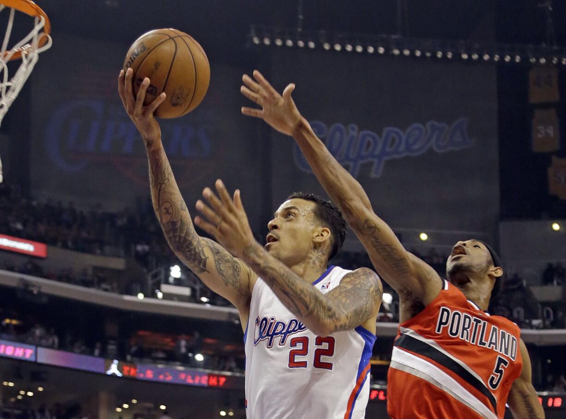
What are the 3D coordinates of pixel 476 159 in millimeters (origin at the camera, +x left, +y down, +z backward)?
(-5898, -1522, -23641)

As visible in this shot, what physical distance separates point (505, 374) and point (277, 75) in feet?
65.1

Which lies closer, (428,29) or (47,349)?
(47,349)

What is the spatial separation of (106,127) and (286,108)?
67.1 feet

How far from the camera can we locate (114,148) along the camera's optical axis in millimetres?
23156

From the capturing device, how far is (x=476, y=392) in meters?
3.87

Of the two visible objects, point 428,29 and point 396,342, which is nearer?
point 396,342

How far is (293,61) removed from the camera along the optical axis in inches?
919

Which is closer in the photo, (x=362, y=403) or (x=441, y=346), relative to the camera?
(x=362, y=403)

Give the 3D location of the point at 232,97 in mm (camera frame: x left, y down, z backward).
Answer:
(1583, -3513, -24250)

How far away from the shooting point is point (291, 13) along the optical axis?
22656mm

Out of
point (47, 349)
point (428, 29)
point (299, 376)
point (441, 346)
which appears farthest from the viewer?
point (428, 29)

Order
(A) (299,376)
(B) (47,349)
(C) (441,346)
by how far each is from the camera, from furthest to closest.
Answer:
(B) (47,349) → (C) (441,346) → (A) (299,376)

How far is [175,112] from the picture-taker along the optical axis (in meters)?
3.52

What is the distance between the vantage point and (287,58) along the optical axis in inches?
920

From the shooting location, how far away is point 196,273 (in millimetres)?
3674

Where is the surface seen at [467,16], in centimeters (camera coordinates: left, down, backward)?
(-554, -577, -2320)

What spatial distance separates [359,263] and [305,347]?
18.9 meters

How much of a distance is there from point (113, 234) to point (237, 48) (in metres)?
7.02

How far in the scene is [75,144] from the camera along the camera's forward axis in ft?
75.2

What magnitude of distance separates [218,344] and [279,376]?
749 inches

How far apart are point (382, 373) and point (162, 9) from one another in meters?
12.2

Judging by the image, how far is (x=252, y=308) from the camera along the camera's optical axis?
3.52 meters
